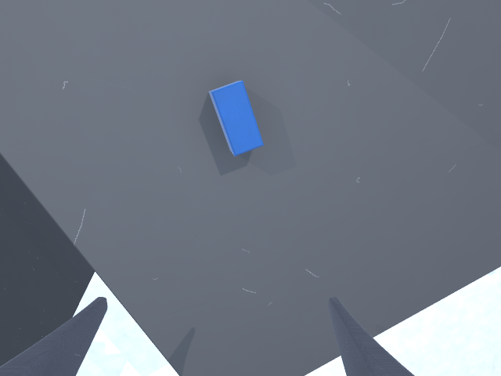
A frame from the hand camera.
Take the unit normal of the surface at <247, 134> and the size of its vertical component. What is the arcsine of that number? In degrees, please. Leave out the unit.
90
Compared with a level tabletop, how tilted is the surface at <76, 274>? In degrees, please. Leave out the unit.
90
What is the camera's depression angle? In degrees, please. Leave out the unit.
69
